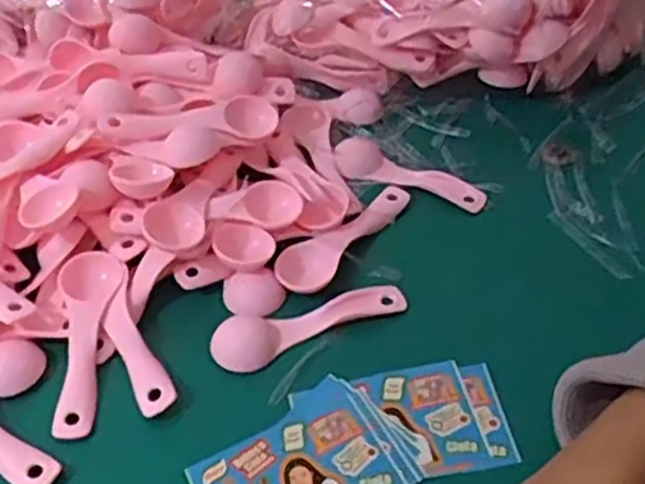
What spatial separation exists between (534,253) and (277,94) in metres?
0.208

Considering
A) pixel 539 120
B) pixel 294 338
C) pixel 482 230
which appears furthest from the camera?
pixel 539 120

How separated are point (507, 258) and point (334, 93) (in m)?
0.211

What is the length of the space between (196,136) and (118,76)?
79 mm

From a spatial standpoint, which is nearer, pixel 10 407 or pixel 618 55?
pixel 10 407

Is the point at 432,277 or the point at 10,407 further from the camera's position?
the point at 432,277

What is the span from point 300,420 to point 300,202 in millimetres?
134

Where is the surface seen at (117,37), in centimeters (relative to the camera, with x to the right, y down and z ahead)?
(-14.6, -14.5, 55.1)

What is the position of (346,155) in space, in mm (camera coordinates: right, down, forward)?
(17, -59, 527)

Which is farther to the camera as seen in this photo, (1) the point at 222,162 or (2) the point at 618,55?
(2) the point at 618,55

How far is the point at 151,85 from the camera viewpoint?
53.2 cm

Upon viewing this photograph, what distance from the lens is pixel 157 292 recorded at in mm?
451

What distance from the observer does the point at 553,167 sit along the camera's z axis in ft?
1.679

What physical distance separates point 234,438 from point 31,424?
0.106 metres

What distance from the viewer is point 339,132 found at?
1.834 feet

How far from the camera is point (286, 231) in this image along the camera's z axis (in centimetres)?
46.3

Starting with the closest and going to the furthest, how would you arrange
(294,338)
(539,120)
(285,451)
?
(285,451), (294,338), (539,120)

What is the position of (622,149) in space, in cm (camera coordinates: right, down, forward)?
(19.8, -6.1, 50.7)

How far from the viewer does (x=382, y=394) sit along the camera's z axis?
1.328ft

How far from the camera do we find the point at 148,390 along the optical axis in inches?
15.97

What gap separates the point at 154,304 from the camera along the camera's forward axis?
0.447 m

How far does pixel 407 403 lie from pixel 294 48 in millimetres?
302

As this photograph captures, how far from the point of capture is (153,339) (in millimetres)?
433
